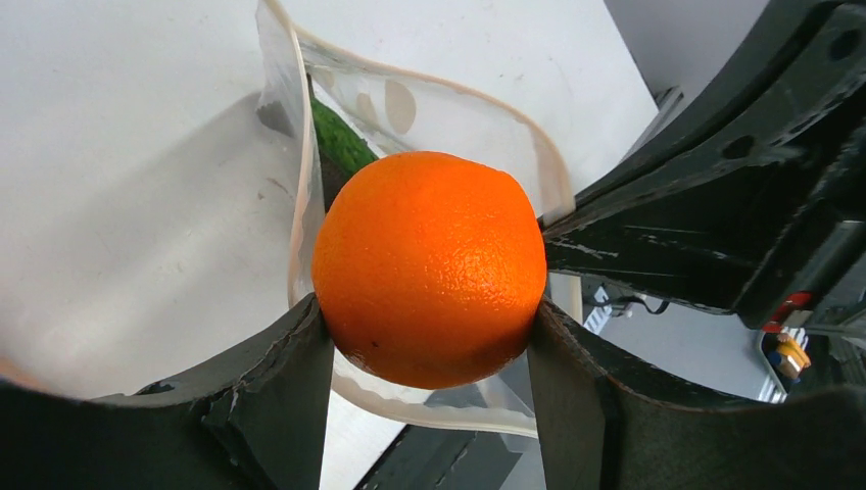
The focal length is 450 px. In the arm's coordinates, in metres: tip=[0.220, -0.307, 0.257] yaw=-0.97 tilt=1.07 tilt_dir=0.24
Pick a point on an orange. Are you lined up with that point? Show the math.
Orange: at (429, 255)
Spot straight below the gripper: (434, 304)
Gap right in the image ≈ -0.020 m
Gap up in the image ≈ 0.014 m
Image right, in the arm's axes = (cos(yaw), sin(yaw)) = (cos(-0.97), sin(-0.97)) = (0.565, -0.825)
Image up, in the arm's axes = (-sin(yaw), cos(yaw)) = (0.825, 0.565)
Move = gap right * image right + gap up * image up = -0.020 * (0.565, -0.825) + 0.014 * (0.825, 0.565) = (0.000, 0.024) m
New position = tip + move = (0.220, -0.307) + (0.000, 0.024) = (0.220, -0.283) m
Length of the move = sqrt(0.000^2 + 0.024^2) = 0.024 m
Lined up (within 0.02 m)? 0.024 >= 0.02, so no
